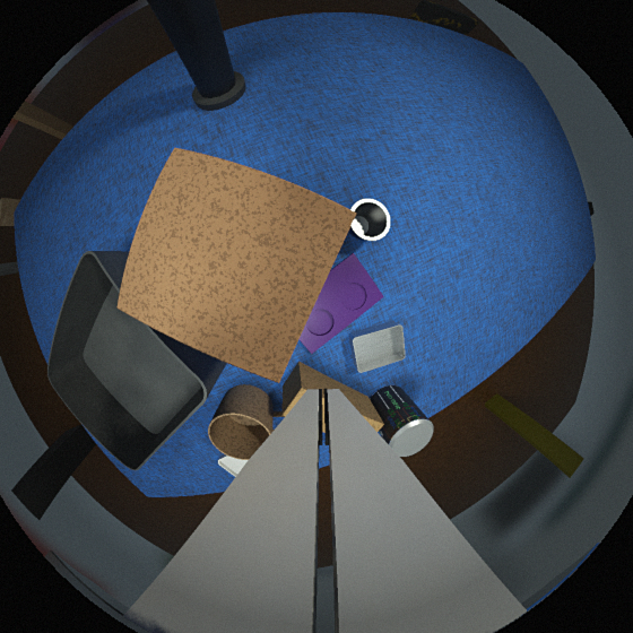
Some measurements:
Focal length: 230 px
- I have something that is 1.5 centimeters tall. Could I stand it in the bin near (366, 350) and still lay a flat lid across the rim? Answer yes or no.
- Yes
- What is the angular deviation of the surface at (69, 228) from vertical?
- 90°
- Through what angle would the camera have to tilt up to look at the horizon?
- 76°
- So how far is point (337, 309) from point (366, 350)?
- 8.5 centimeters
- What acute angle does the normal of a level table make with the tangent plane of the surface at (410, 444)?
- 90°
